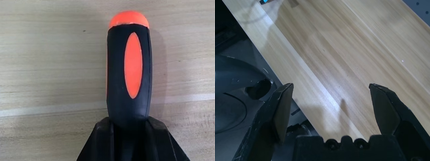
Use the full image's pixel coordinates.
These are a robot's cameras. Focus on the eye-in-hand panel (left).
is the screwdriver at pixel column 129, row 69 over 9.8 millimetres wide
Yep.
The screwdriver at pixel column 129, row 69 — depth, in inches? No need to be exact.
4 inches.
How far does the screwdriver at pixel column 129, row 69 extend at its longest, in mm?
58 millimetres.
